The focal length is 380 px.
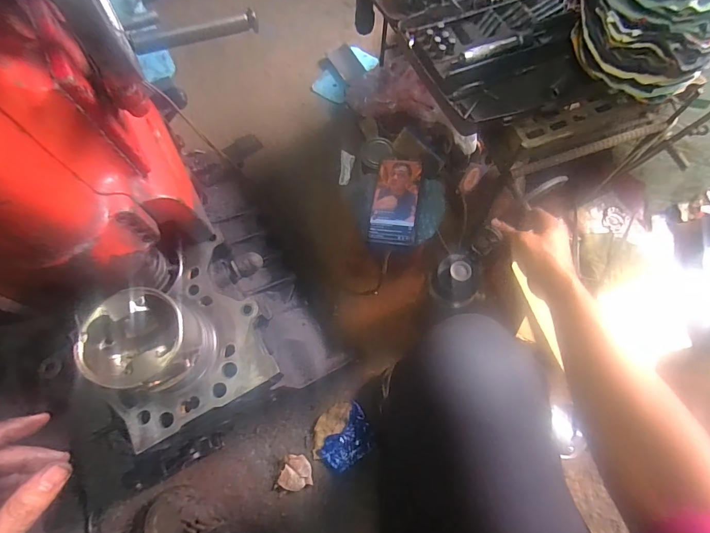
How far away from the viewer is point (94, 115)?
12.34 inches

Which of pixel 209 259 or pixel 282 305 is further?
pixel 282 305

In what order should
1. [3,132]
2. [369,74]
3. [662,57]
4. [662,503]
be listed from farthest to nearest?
[369,74] > [662,57] > [662,503] > [3,132]

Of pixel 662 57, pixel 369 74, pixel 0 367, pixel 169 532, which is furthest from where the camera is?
pixel 369 74

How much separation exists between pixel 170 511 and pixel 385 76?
91.8cm

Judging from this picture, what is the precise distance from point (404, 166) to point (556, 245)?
0.909ft

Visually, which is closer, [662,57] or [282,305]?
[662,57]

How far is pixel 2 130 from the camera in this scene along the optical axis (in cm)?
24.7

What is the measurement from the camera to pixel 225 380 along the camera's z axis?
16.26 inches

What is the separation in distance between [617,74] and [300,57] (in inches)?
31.40

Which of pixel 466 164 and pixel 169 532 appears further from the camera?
pixel 466 164

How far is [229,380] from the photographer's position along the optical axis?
1.352 ft

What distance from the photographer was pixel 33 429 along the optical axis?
27.7 centimetres

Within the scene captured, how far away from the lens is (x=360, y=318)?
765 mm

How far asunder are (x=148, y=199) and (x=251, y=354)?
0.187 m

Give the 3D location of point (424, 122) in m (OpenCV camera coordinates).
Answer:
(0.155, -0.316, 0.831)

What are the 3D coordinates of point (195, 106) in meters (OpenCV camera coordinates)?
(-0.388, -0.391, 0.959)

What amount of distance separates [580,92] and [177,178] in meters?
0.528

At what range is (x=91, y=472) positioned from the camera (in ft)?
2.181

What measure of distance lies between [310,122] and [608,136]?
0.650m

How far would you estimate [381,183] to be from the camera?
0.625m

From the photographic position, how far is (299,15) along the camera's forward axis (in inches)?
41.94

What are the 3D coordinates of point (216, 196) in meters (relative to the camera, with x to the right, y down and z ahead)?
(-0.250, -0.128, 0.708)
